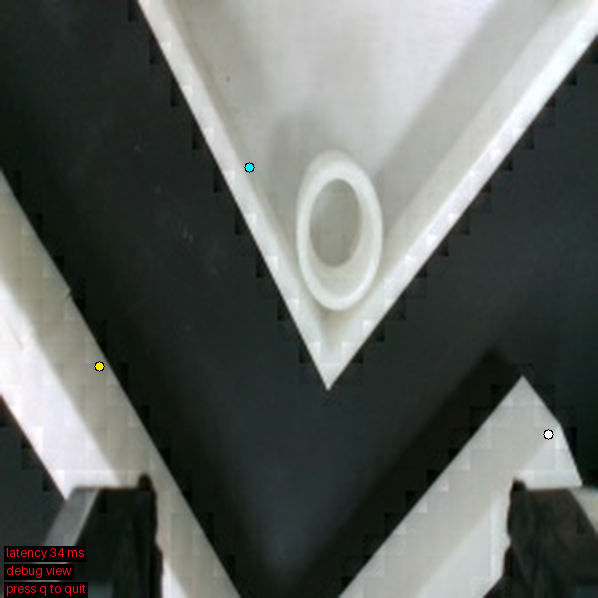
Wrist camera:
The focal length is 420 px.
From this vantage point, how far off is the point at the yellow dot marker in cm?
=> Approx. 18.3 cm
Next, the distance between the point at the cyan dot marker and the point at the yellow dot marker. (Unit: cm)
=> Approx. 8.3 cm
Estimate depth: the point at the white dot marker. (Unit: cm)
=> Approx. 17.8 cm
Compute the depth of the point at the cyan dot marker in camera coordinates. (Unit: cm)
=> Approx. 16.4 cm
